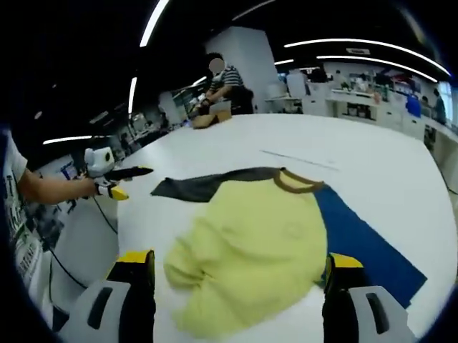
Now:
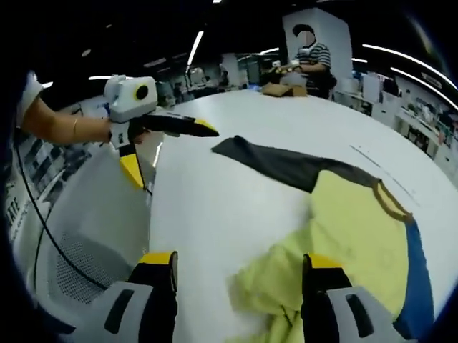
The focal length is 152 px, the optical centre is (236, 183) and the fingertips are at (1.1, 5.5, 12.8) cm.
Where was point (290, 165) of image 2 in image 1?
[204, 187]
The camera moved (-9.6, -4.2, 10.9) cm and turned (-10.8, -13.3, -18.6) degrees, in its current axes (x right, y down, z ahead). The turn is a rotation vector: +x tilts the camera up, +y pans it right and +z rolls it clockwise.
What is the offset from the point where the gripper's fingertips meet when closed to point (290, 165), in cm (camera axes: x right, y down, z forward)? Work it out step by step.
Match in image 1: (204, 187)
Lens distortion: too large to triangulate
Depth by eye ≈ 30.9 cm
Right of the camera ≈ 11.6 cm
Down from the camera ≈ -3.8 cm
From the fingertips = (right, down, depth) - fingertips = (11.6, -3.8, 30.9) - (1.1, 5.5, 12.8) = (10.5, -9.3, 18.1) cm
Between the fingers? no
